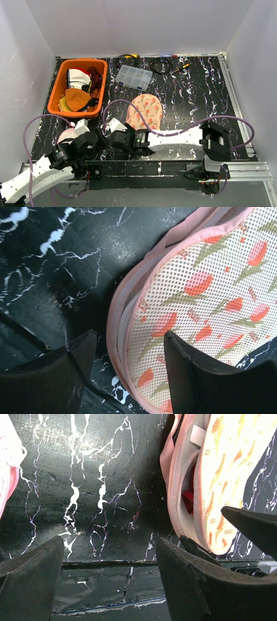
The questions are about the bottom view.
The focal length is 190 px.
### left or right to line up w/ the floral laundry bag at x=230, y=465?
To reach the floral laundry bag at x=230, y=465, the hand has to go right.

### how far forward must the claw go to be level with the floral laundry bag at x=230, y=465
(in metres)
Along where the gripper points, the separation between its tips and the floral laundry bag at x=230, y=465 is 0.136 metres.

